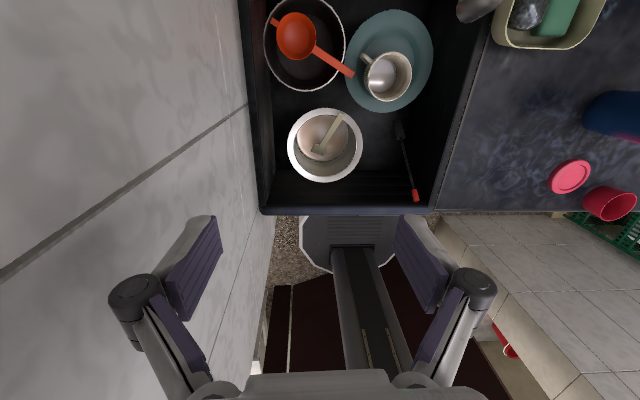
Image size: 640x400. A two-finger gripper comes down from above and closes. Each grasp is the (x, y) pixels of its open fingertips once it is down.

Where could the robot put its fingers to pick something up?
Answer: [[550, 194], [586, 155]]

